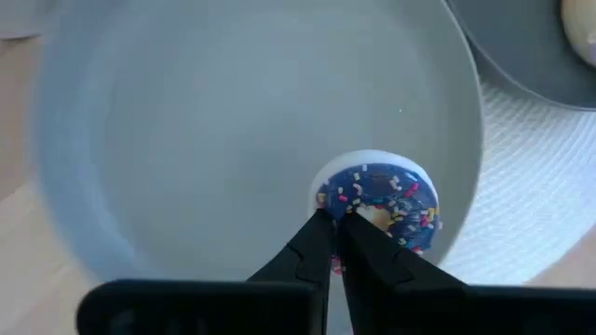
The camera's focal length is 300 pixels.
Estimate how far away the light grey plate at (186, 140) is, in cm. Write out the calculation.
Actual span ≈ 19.8 cm
Edge pixels: (36, 140), (481, 140)
Span in pixels = 481 − 36 = 445 px
Distance from the camera = focal length × actual span / span in pixels = 300 × 19.8 / 445 = 13.3 cm
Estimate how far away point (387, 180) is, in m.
0.098
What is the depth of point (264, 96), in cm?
15.0
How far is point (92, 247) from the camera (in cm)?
12.5
